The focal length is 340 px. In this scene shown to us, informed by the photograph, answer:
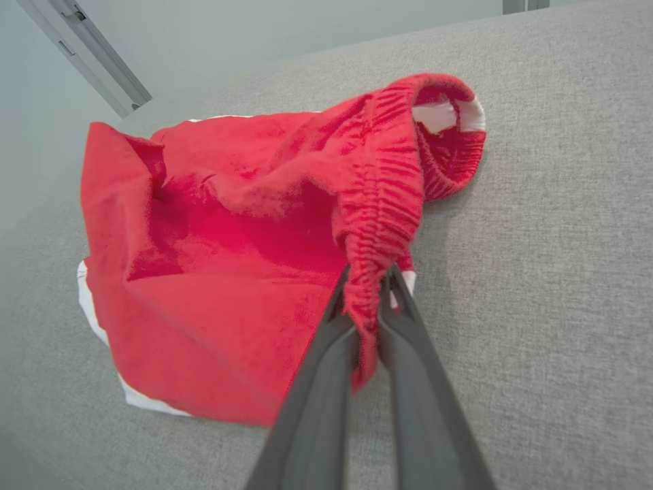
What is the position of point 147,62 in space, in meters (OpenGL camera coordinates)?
(-0.473, 0.485, -0.919)

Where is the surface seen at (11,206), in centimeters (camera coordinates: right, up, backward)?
(-65.7, 8.0, -73.6)

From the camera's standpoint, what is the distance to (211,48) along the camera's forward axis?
0.813 metres

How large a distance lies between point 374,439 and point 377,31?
2.327ft

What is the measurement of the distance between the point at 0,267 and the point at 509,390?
492 millimetres

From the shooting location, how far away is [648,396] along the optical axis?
0.103m

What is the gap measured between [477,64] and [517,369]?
0.229m

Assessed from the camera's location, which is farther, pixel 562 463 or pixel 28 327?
pixel 28 327

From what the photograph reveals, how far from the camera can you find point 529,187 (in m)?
0.164

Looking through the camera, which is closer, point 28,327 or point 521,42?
point 521,42

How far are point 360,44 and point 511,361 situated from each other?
36.9 centimetres

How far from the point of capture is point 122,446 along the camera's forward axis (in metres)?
0.197

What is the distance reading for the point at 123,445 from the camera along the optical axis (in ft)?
0.646

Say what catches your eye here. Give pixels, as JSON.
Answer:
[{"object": "gathered waistband", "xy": [376, 224]}]

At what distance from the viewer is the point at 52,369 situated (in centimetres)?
25.2

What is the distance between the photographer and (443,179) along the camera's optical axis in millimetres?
160

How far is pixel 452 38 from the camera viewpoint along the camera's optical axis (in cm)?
29.6

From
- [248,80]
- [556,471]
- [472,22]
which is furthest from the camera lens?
[248,80]
